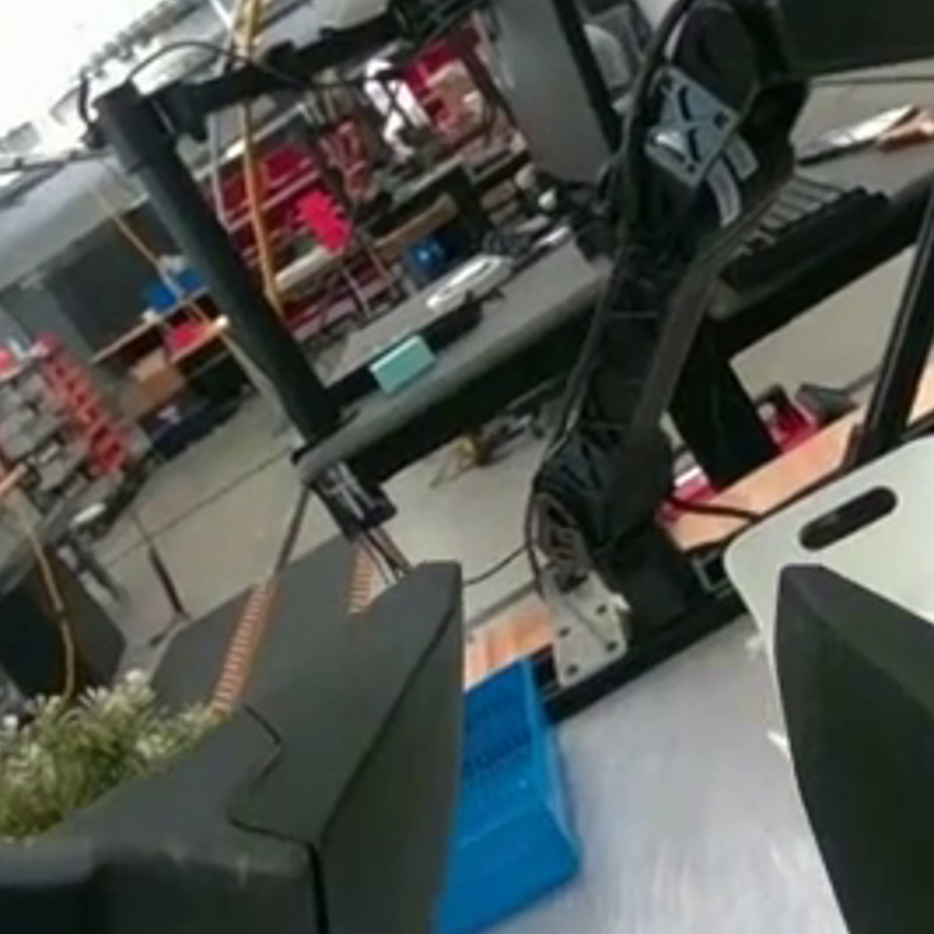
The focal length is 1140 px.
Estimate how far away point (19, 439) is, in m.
4.502
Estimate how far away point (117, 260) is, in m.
4.650
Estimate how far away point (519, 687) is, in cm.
72.2
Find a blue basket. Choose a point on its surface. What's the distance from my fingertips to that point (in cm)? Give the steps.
Where the fingertips would meet: at (625, 611), depth ~ 11.0 cm
Blue basket: at (515, 855), depth ~ 60.6 cm
Forward = object depth - fingertip depth = 60.6 - 11.0 = 49.6 cm
Right of the fingertips ~ -1.3 cm
Down from the fingertips ~ 21.8 cm
Distance = sqrt(forward**2 + right**2 + down**2) = sqrt(49.6**2 + (-1.3)**2 + 21.8**2) = 54.2 cm
